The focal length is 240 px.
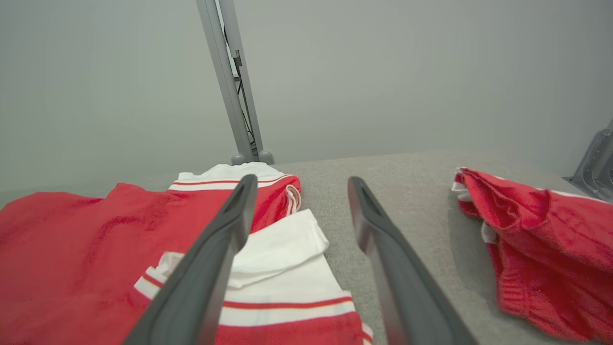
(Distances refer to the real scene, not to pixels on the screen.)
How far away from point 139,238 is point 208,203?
73 millimetres

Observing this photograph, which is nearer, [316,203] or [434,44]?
[316,203]

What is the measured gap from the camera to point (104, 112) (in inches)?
23.42

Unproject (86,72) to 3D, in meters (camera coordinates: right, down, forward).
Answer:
(-0.522, -0.233, 0.542)

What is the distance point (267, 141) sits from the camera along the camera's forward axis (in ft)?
2.17

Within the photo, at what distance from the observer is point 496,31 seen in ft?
1.69

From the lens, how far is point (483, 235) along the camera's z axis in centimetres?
19.8

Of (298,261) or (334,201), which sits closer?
(298,261)

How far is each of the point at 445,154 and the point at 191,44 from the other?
0.56 meters

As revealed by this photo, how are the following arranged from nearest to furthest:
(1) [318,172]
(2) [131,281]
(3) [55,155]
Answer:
(2) [131,281]
(1) [318,172]
(3) [55,155]

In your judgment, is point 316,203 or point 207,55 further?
point 207,55

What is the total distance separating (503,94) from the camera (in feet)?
1.92

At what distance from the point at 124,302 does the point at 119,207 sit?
119 millimetres

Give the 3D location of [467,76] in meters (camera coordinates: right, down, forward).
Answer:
(0.398, -0.229, 0.566)

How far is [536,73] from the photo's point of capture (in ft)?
1.83

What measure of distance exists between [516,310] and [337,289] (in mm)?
112

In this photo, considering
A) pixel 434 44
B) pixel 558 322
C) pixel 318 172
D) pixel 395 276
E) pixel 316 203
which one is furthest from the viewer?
pixel 434 44

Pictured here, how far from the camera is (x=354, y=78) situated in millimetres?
574

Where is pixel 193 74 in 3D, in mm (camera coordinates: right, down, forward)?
(-265, -229, 558)

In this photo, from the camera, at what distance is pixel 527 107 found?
1.970 ft

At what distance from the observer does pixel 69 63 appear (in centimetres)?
53.0

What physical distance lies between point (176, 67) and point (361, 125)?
0.48m

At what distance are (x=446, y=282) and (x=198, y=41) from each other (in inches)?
24.27
